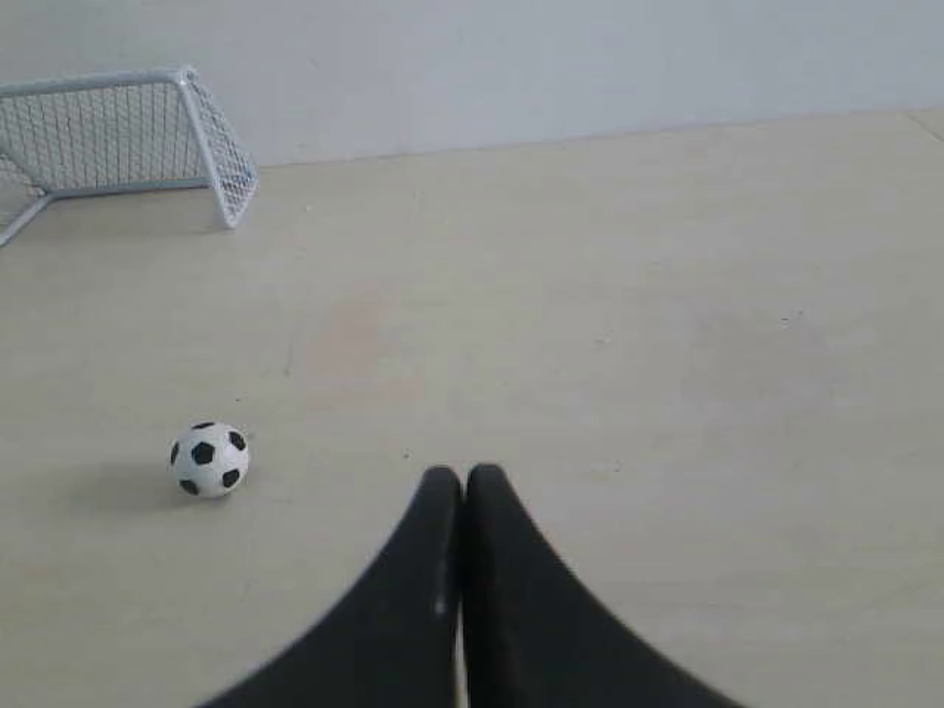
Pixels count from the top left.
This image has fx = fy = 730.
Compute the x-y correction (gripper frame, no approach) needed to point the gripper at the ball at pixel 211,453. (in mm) Aligning the claw with the ball at pixel 211,453 in the end effector's frame takes 117 mm left and 103 mm down.
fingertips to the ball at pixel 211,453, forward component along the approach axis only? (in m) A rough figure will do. 0.20 m from the fingertips.
